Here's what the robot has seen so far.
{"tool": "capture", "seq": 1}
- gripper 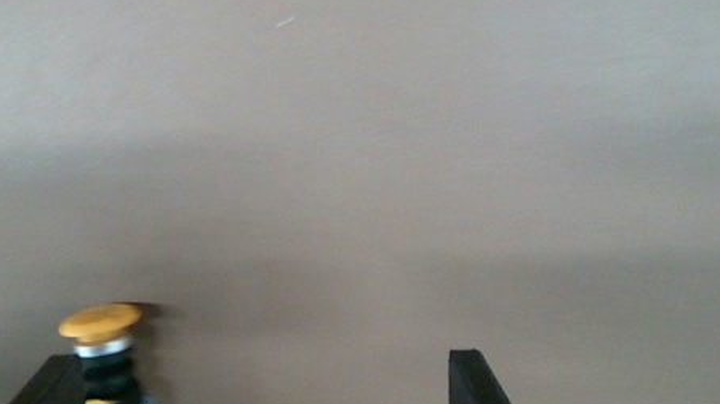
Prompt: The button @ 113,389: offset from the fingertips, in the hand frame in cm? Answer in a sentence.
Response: Seen from the gripper's frame, the fingertips reach the button @ 113,389 by moving 9 cm left, 9 cm down and 15 cm forward.

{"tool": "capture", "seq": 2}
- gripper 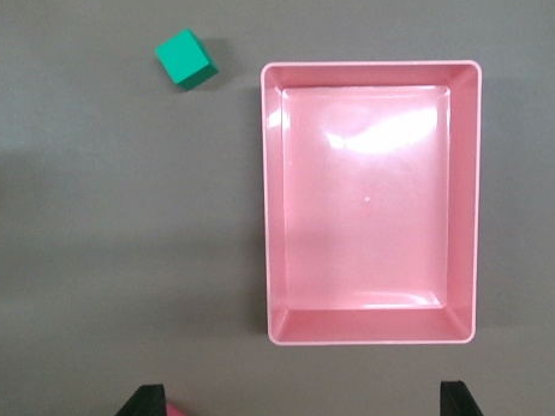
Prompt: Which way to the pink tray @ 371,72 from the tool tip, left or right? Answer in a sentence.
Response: In this image, the pink tray @ 371,72 sits on the gripper's right.

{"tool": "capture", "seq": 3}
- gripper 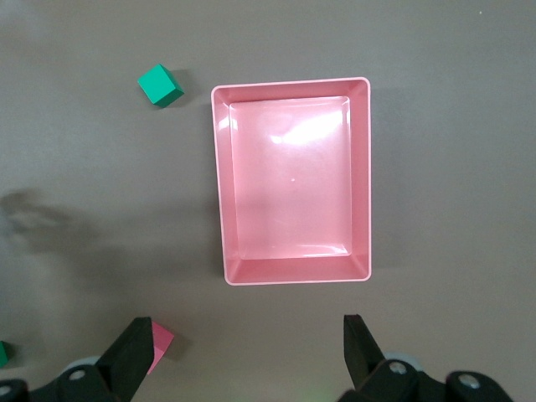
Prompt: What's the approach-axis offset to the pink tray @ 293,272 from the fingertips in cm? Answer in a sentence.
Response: For the fingertips to be even with the pink tray @ 293,272, the arm must advance 40 cm.

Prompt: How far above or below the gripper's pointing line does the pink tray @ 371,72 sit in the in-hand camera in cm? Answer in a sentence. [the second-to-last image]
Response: From the hand camera's perspective, the pink tray @ 371,72 is offset from the gripper centerline by 19 cm up.

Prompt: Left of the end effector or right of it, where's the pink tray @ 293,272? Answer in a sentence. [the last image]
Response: To bring the tool in line with the pink tray @ 293,272, nudge it right.

